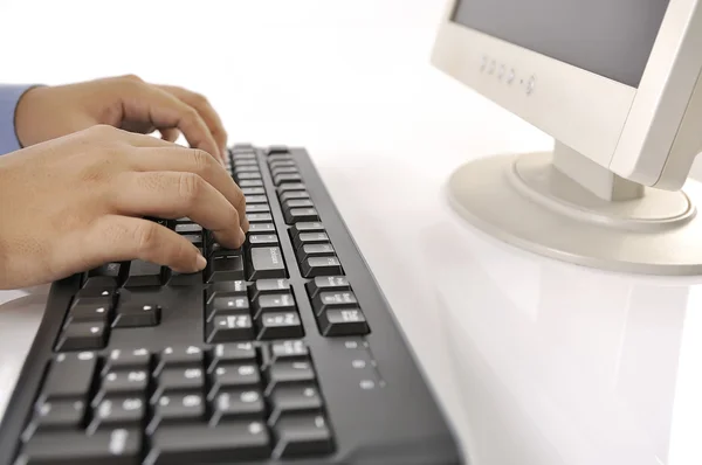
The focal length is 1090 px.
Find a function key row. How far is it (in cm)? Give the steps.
Location: (316, 254)
Opposite edges: (276, 151), (346, 333)
Size in the image = √((346 - 276)² + (333 - 151)²) = 195 px
Physical size ≈ 9.4 cm
Distance from the camera = focal length × physical size / size in the image = 1090 × 9.4 / 195 = 52.5 cm
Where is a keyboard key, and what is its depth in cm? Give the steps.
Location: (302, 436)
Opposite edges: (277, 437), (330, 435)
Size in the image = √((330 - 277)² + (437 - 435)²) = 53 px
Physical size ≈ 1.9 cm
Distance from the camera = focal length × physical size / size in the image = 1090 × 1.9 / 53 = 39.1 cm
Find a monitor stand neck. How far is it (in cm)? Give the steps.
Location: (594, 175)
Opposite edges: (553, 153), (640, 198)
Size in the image = √((640 - 553)² + (198 - 153)²) = 98 px
Physical size ≈ 5.9 cm
Distance from the camera = focal length × physical size / size in the image = 1090 × 5.9 / 98 = 65.6 cm
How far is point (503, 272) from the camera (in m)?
0.588
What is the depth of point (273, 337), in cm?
45.3
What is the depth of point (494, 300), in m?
0.552
